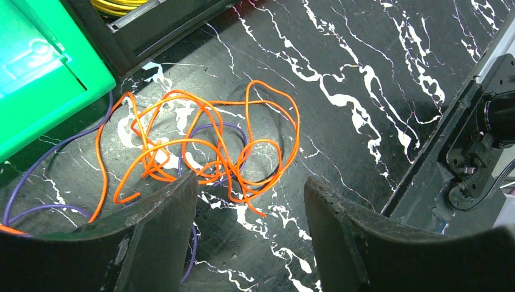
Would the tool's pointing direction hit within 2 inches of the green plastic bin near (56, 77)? no
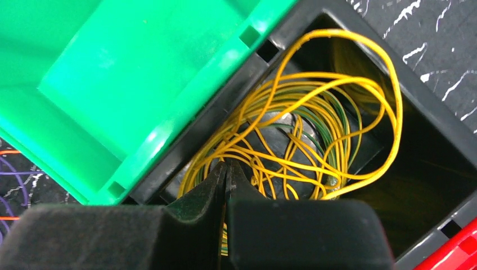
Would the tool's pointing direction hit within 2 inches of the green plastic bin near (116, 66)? no
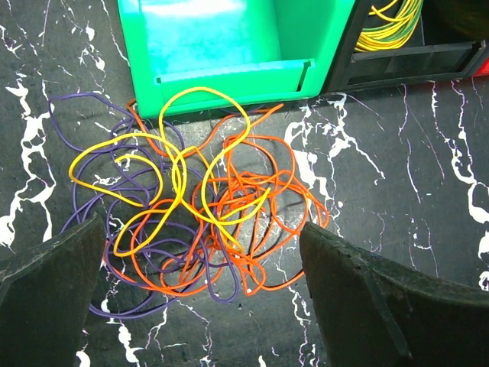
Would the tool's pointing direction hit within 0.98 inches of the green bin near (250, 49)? no
